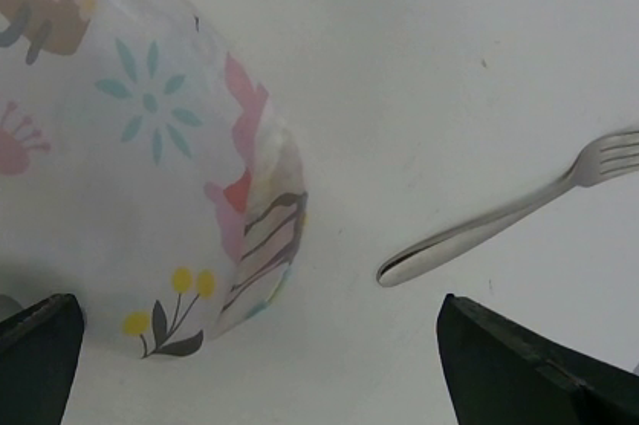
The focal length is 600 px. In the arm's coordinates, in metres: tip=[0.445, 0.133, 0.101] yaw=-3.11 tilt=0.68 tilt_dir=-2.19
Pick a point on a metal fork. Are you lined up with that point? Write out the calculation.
Metal fork: at (621, 153)
Where the gripper would land if it went straight down: (149, 205)
Offset right in the picture ≈ 0.274 m
Offset up in the picture ≈ -0.007 m (as if seen from straight overhead; perspective puts the point's pixel above the landing spot)
Picture right, in the arm's axes = (cos(yaw), sin(yaw)) = (cos(-3.11), sin(-3.11)) = (-1.000, -0.032)
Picture up, in the arm's axes = (-sin(yaw), cos(yaw)) = (0.032, -1.000)
Move = offset right * picture right + offset up * picture up = 0.274 * (-1.000, -0.032) + (-0.007) * (0.032, -1.000) = (-0.274, -0.002) m
Target = tip + move = (0.445, 0.133) + (-0.274, -0.002) = (0.171, 0.131) m
Distance to move = sqrt((-0.274)^2 + (-0.002)^2) = 0.274 m
Lined up (within 0.02 m)? 0.274 >= 0.02, so no
